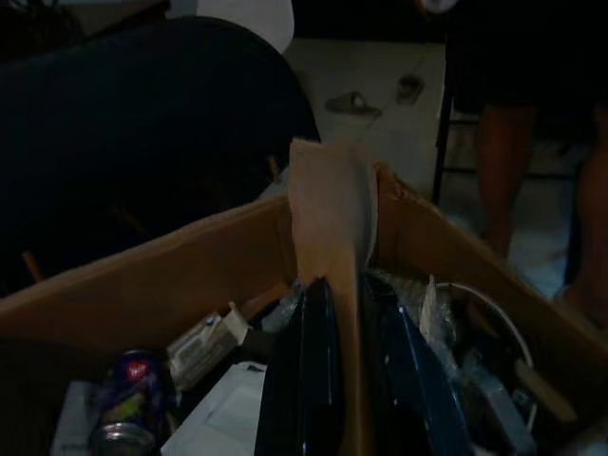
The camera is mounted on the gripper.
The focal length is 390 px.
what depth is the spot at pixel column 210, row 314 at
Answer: Depth: 40 centimeters.
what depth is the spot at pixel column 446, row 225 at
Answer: Depth: 36 centimeters.
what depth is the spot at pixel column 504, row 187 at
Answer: Depth: 88 centimeters.
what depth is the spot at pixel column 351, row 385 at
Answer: Depth: 8 centimeters.
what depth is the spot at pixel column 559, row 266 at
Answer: Depth: 97 centimeters.
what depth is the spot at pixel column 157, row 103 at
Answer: Depth: 44 centimeters.
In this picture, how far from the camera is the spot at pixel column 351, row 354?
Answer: Roughly 8 centimeters from the viewpoint.
